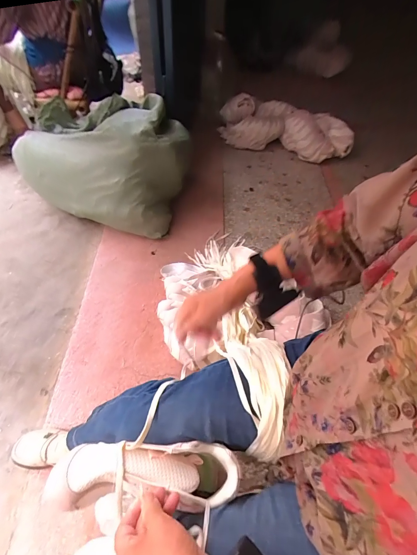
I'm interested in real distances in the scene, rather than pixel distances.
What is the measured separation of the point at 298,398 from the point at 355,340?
0.120 meters

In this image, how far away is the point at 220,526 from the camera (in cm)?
34.5

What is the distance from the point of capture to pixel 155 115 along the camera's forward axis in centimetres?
102.1

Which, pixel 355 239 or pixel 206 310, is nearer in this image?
pixel 355 239

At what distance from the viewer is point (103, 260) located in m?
1.117

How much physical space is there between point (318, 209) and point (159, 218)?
82.5 cm

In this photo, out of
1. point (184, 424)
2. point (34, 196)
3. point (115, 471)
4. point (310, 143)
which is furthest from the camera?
point (310, 143)

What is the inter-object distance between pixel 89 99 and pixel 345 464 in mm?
1654

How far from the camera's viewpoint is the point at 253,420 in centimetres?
41.6

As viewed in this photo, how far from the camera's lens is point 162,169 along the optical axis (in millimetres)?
1098

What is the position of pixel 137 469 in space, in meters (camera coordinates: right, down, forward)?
(-0.090, 0.244, 0.359)

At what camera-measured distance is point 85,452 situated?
369mm

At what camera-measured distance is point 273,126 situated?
1.604 m

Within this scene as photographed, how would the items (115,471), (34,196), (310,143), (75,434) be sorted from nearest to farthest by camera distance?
(115,471) → (75,434) → (34,196) → (310,143)

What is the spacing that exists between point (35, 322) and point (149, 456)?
2.603 ft

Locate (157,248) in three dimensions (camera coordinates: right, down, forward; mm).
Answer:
(-209, -122, 1171)

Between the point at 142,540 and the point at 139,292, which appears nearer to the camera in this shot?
the point at 142,540

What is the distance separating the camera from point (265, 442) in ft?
1.339

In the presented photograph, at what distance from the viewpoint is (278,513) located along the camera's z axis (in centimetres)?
35.3

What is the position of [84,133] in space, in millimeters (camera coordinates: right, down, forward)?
(-437, -508, 1000)

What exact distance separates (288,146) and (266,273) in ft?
4.929

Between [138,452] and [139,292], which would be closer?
[138,452]

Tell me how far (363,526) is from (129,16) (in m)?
2.723
